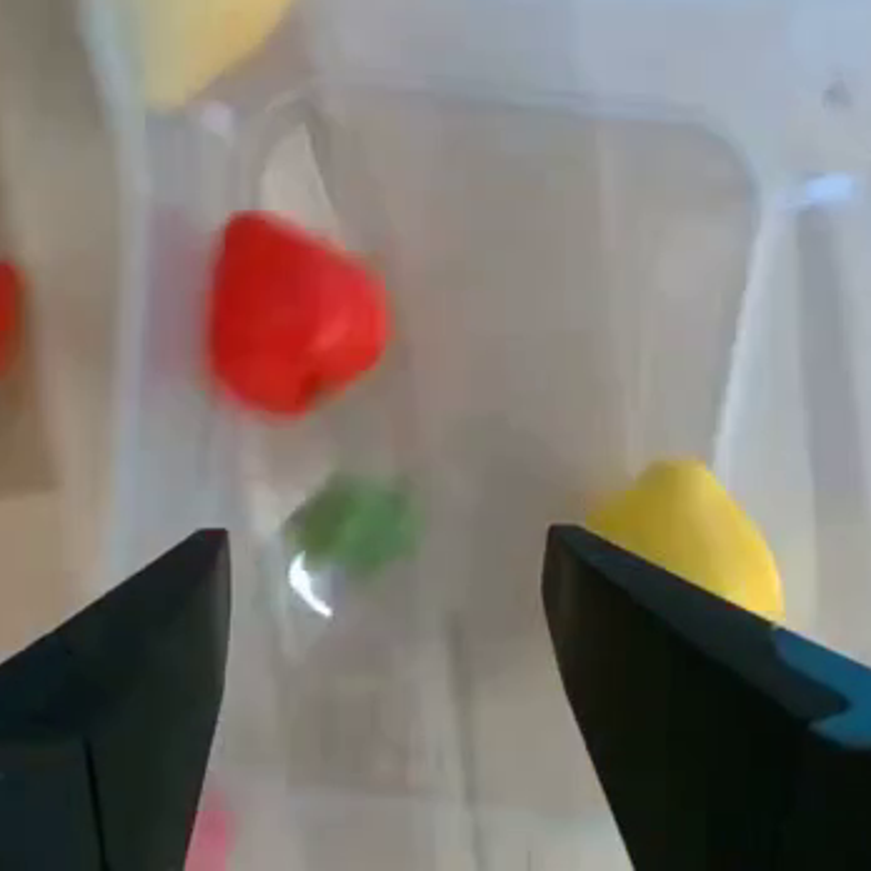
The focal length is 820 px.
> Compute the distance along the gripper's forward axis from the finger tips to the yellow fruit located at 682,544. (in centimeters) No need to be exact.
Approx. 4cm.
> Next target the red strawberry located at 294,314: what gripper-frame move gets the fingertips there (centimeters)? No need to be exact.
Left 2cm, up 2cm, forward 6cm.
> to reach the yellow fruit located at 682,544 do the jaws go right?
Yes.
